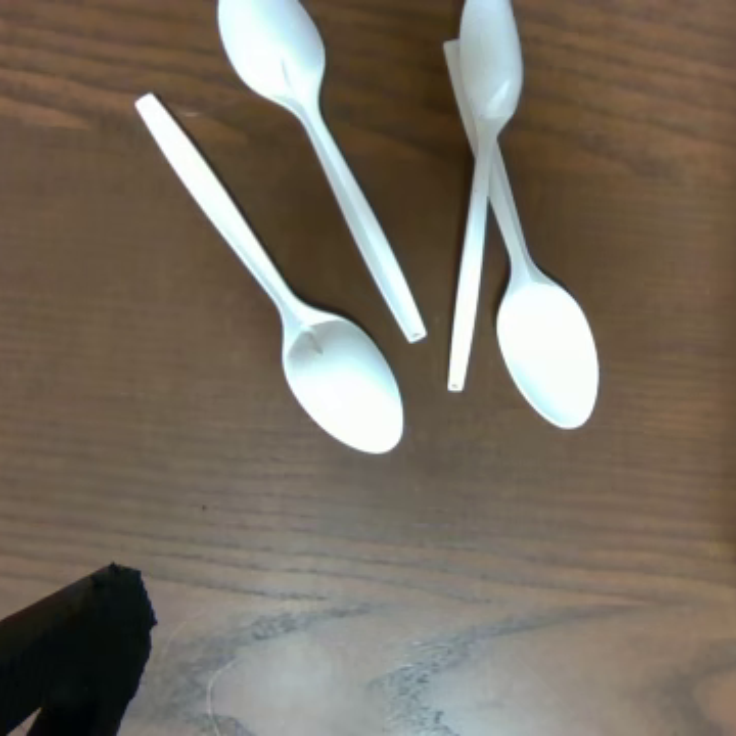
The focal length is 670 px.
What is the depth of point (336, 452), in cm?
26.3
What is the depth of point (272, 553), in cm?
25.8
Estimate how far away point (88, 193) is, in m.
0.257
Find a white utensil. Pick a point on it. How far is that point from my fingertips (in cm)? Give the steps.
Where the fingertips would meet: pixel (445, 604), depth ≈ 9.5 cm
White utensil: pixel (336, 369), depth ≈ 25.6 cm
Ahead = object depth − fingertip depth = 25.6 − 9.5 = 16.1 cm
Right of the fingertips ≈ -4.4 cm
Down from the fingertips ≈ -3.4 cm
Distance = √(ahead² + right² + down²) = √(16.1² + (-4.4)² + (-3.4)²) = 17.0 cm
